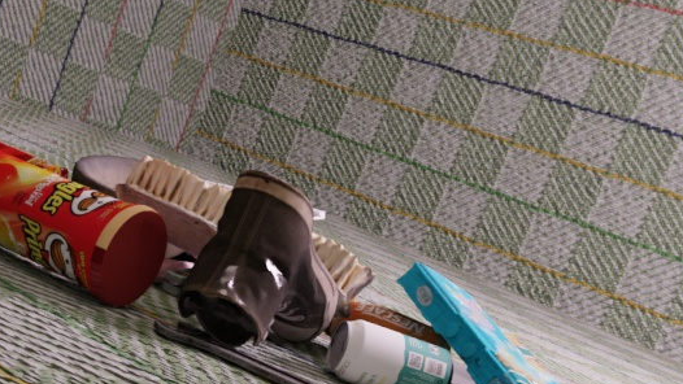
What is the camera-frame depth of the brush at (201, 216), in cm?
116.0
